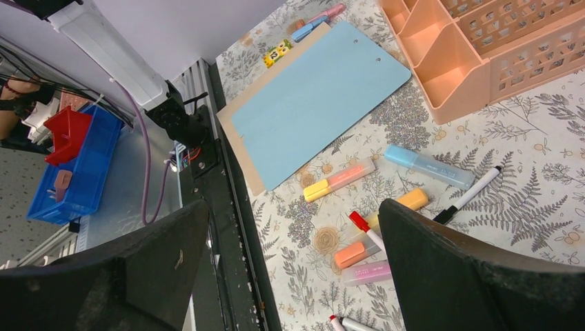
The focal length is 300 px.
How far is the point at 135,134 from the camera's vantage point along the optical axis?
86.9 cm

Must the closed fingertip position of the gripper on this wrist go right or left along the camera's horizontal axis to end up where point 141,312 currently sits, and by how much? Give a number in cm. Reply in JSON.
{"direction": "left", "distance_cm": 4.3}

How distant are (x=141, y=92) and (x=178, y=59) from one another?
0.37 meters

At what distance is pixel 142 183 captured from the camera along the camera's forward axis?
74.5 cm

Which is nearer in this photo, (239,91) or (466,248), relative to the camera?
(466,248)

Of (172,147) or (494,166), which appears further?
(172,147)

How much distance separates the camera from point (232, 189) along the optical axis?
582 millimetres

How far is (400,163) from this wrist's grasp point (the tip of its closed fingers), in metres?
0.31

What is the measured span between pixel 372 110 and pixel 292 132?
0.489 ft

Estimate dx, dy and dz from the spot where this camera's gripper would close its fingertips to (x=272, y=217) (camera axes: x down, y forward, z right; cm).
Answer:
(6.4, 35.5, -3.8)

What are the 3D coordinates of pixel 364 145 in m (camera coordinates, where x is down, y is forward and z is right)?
(-0.036, 0.471, 0.109)

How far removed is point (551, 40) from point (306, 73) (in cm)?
37.4

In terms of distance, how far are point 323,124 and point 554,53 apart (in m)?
0.31

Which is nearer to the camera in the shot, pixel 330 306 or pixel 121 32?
pixel 330 306

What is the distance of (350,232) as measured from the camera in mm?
419

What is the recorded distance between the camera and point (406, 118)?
0.45m

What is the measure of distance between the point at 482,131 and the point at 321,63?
31.2 cm

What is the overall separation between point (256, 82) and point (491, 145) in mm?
462

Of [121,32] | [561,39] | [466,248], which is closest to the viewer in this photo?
[466,248]

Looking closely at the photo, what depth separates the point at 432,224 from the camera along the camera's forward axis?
0.342 ft

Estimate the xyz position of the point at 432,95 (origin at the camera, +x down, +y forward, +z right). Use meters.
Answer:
(-0.110, 0.446, 0.205)

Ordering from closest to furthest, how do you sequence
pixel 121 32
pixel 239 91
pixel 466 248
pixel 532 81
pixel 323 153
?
pixel 466 248 → pixel 532 81 → pixel 323 153 → pixel 239 91 → pixel 121 32

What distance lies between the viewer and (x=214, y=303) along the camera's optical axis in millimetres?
488

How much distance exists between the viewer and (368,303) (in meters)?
0.38

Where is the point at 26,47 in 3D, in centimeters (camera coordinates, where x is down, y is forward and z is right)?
(-29.0, 70.7, -64.3)

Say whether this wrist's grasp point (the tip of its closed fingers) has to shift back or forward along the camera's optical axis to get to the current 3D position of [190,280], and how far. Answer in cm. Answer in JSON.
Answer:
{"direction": "back", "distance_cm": 2.6}

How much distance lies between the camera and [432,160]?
1.295 feet
